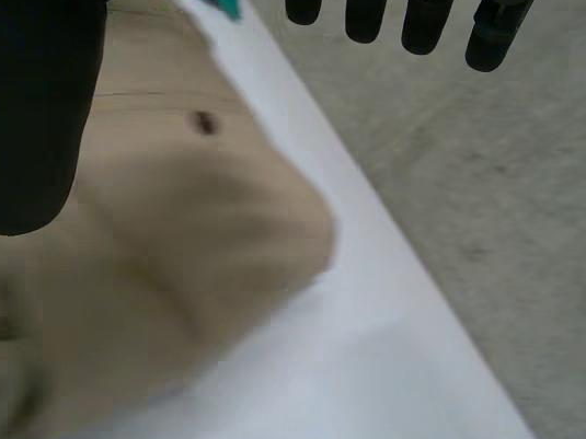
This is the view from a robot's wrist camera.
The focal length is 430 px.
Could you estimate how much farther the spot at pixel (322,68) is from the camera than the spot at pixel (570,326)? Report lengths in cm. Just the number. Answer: 21.0
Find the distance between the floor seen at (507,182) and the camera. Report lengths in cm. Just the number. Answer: 59.1
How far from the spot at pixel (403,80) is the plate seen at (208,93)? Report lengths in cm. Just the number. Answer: not visible
